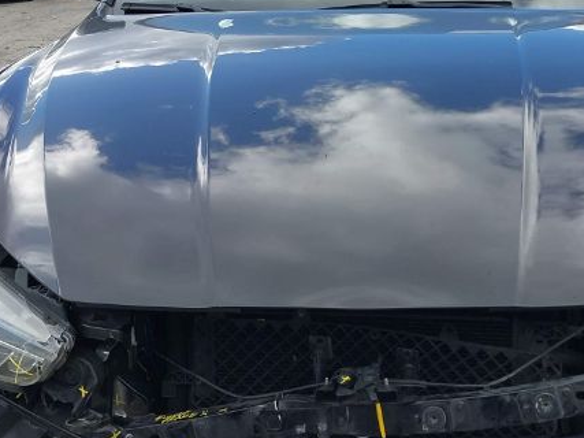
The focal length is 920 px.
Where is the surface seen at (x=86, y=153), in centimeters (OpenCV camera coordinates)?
(-47, -15, 218)

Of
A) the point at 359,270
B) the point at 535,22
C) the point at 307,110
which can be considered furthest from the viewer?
the point at 535,22

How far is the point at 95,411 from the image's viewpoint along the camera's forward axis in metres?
1.98

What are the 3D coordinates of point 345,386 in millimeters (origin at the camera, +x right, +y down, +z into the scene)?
(108, 336, 1852)

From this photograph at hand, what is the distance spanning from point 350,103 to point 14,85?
980mm

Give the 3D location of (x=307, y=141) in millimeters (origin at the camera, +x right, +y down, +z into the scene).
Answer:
(36, -177, 2118)

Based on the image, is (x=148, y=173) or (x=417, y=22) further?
(x=417, y=22)

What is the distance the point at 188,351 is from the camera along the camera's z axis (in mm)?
2074

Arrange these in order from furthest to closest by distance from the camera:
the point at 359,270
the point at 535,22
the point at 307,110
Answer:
the point at 535,22
the point at 307,110
the point at 359,270

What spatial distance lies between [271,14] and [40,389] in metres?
1.42

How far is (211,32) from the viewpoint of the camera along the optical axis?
2.76 m

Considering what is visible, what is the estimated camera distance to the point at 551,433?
1920mm

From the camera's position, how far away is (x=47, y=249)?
2006 mm

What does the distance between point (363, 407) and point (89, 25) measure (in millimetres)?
1800

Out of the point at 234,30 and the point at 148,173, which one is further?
the point at 234,30

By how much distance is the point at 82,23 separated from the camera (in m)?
3.15

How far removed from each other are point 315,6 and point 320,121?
3.01ft

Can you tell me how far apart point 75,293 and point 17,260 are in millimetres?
191

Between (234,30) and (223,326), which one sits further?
(234,30)

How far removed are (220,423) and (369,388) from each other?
311 mm

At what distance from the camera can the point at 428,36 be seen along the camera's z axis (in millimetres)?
2589

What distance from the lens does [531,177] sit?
1.98 meters

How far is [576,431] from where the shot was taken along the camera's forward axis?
190cm
